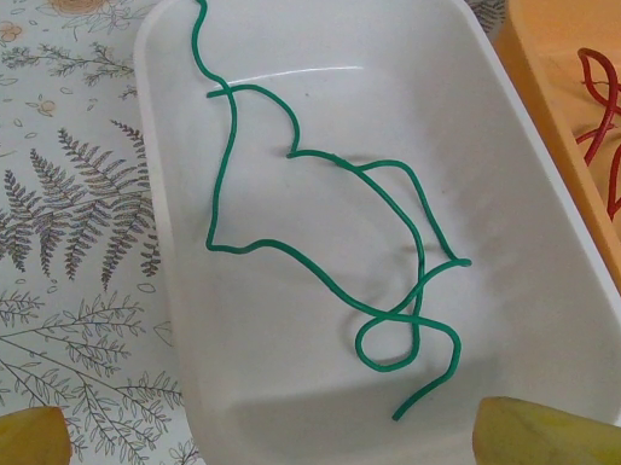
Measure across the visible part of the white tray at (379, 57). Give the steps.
True size ≈ 16.0 cm
Opposite edges: (167, 275), (575, 210)
Size in pixels = √((575 - 167)² + (275 - 210)²) = 413 px
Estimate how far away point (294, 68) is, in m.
0.276
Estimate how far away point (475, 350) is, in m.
0.226
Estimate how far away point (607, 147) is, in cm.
27.3
